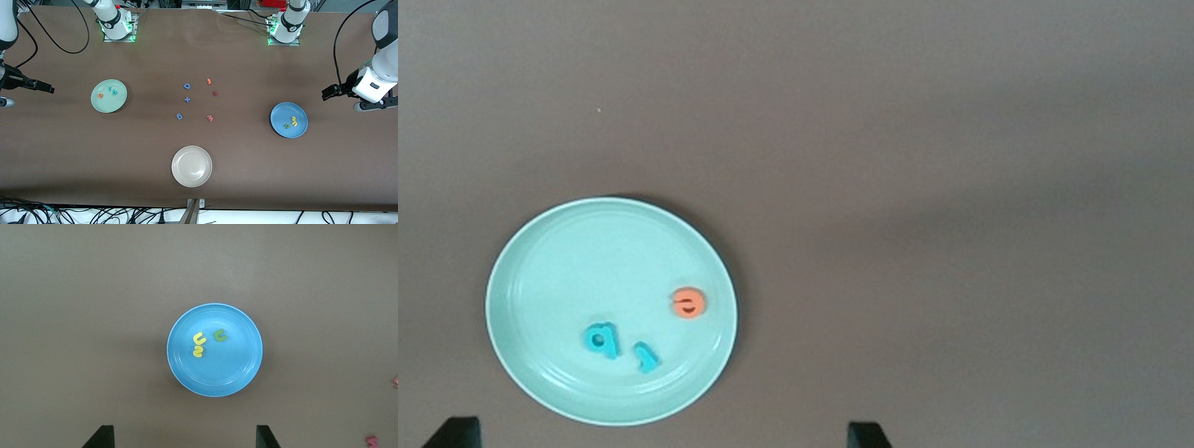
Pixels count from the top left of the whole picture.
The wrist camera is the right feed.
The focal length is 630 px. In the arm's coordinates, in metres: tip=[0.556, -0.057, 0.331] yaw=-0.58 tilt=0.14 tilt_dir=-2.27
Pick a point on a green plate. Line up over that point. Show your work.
Green plate: pixel (538, 351)
Where the gripper would land: (700, 175)
Offset right in the picture ≈ -0.137 m
Offset up in the picture ≈ -0.149 m
Picture right, in the arm's axes = (cos(yaw), sin(yaw)) = (cos(-0.58), sin(-0.58)) = (0.836, -0.548)
Picture up, in the arm's axes = (-sin(yaw), cos(yaw)) = (0.548, 0.836)
Move = offset right × picture right + offset up × picture up = -0.137 × (0.836, -0.548) + (-0.149) × (0.548, 0.836) = (-0.196, -0.049) m
Target = tip + move = (0.556, -0.057) + (-0.196, -0.049) = (0.360, -0.106) m
Length of the move = √((-0.196)² + (-0.049)²) = 0.202 m
Already lined up (within 0.02 m)? 0.202 ≥ 0.02, so no
